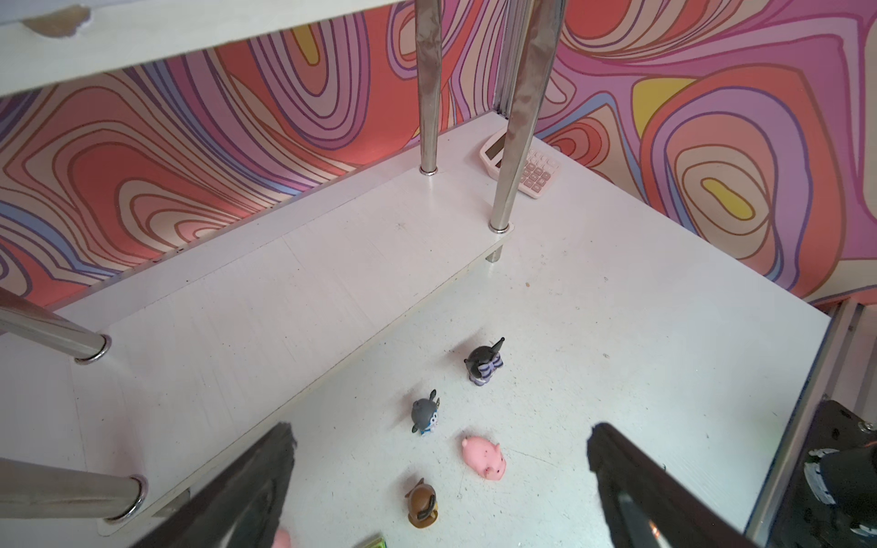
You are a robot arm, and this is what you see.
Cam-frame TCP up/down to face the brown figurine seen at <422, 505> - down
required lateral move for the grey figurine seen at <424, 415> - left
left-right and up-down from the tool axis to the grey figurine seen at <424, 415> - left: 1.6 centimeters and down: 18.3 centimeters
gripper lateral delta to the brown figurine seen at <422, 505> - left: 1.6 centimeters
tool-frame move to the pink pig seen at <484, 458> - right: 4.5 centimeters, down: 21.3 centimeters and forward: 13.4 centimeters
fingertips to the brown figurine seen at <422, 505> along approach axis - 9.2 centimeters
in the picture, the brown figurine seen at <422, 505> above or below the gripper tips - below
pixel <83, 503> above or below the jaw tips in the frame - below
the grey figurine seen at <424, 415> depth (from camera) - 31.9 centimeters
